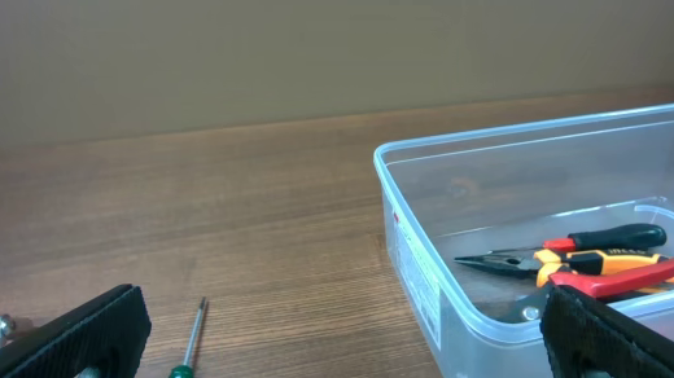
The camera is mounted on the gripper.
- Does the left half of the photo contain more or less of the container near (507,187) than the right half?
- Less
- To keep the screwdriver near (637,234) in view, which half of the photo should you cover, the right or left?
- Left
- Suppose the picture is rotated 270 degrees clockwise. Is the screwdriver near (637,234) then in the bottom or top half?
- Top
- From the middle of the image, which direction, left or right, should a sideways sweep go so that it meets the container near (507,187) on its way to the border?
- Right
